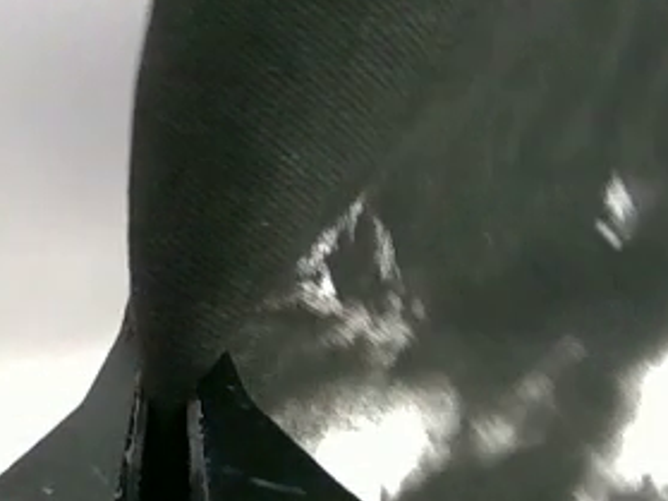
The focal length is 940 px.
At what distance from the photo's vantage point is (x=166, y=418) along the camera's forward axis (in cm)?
10.4

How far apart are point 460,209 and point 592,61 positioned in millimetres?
72

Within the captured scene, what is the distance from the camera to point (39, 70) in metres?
0.304

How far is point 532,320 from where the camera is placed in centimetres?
33.1

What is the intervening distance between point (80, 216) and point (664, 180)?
0.677 feet

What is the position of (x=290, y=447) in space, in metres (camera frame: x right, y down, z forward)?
(-0.005, 0.020, 0.096)

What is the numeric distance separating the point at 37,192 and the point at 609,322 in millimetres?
203

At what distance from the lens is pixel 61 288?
0.326m

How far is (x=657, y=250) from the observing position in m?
0.353

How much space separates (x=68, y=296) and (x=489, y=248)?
14.6cm

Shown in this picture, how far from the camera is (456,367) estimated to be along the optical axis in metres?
0.317

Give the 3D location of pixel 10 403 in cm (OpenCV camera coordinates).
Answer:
(-11.4, 5.5, 32.1)

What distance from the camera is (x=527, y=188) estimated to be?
0.324 m

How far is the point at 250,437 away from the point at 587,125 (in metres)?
0.262

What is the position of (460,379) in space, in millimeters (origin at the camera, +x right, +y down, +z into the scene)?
(40, 42, 318)

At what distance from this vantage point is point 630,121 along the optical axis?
343mm

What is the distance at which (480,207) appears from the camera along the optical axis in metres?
0.314

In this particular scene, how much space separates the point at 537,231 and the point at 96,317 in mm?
157
